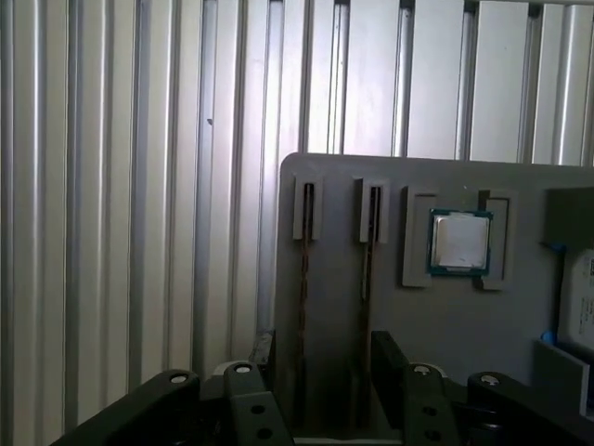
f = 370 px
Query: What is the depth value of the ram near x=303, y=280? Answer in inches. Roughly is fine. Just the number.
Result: 8
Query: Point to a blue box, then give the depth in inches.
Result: not in frame
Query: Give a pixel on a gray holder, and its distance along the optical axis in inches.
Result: x=445, y=325, 9 in
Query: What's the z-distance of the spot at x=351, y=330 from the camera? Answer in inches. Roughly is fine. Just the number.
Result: 9
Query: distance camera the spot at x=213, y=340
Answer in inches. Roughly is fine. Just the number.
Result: 9
